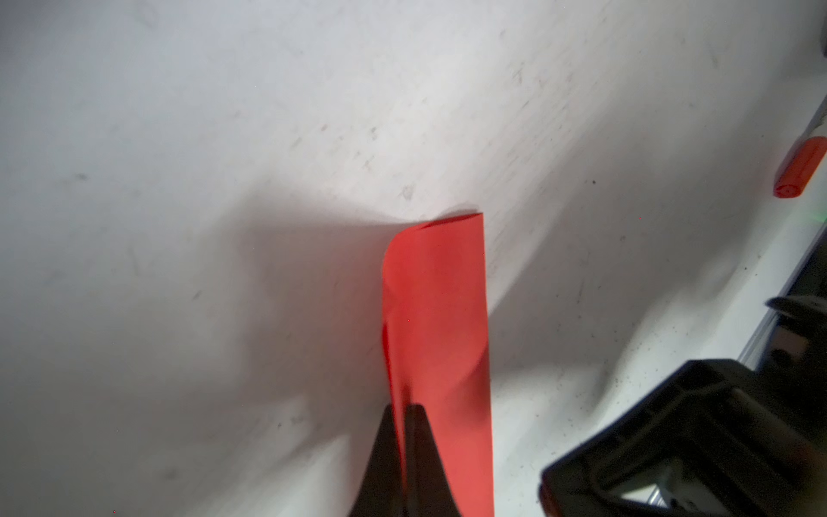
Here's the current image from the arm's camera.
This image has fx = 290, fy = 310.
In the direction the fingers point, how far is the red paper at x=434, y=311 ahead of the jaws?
0.6 inches.

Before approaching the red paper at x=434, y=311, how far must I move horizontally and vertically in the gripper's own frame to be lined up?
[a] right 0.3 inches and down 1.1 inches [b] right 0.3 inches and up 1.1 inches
b

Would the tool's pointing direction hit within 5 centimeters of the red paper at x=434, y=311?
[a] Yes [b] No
a

